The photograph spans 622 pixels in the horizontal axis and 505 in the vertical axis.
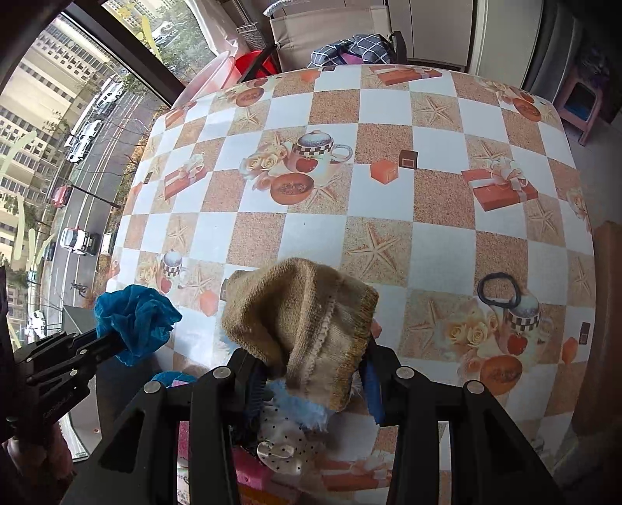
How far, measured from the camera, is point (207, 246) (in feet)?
0.913

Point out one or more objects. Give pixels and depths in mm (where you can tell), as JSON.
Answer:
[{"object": "tan knitted cloth", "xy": [299, 311], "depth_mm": 92}, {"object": "black hair tie", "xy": [500, 289]}, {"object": "white polka-dot bow", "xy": [282, 447], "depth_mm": 155}]

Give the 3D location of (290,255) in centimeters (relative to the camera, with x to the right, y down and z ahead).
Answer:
(-2.4, -1.0, 24.4)

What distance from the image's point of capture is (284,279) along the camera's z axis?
0.307ft

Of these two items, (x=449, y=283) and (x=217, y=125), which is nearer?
(x=449, y=283)

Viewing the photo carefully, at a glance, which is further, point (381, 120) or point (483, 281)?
point (381, 120)

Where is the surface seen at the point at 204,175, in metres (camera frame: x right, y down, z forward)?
(-0.160, -0.132, 0.307)

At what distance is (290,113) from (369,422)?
38.1cm

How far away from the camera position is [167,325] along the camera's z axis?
0.176m

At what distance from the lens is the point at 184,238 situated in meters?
0.294

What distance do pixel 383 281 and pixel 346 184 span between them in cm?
10.8

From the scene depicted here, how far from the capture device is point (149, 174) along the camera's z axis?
0.358 m

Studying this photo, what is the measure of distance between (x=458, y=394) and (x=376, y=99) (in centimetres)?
31.8

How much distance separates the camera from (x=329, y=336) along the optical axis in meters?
0.086

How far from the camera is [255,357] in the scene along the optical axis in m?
0.086

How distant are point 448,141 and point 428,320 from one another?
0.655 ft

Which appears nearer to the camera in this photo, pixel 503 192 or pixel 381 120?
pixel 503 192

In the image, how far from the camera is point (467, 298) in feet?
0.615
